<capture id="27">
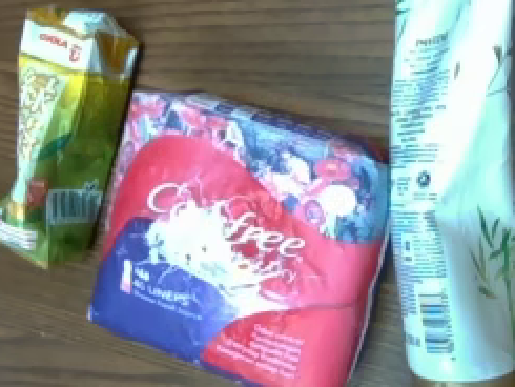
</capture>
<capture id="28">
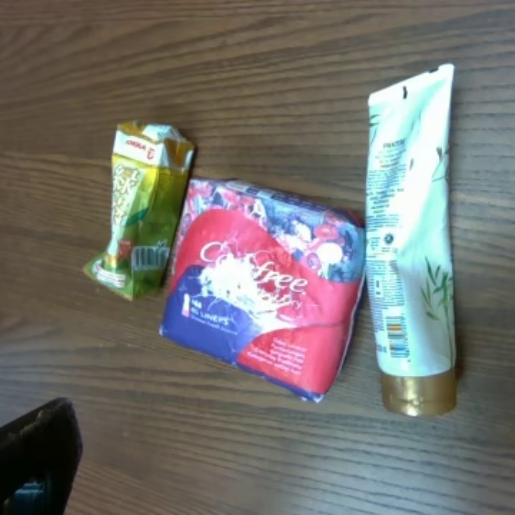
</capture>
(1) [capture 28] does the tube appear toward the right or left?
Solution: right
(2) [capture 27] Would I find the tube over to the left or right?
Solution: right
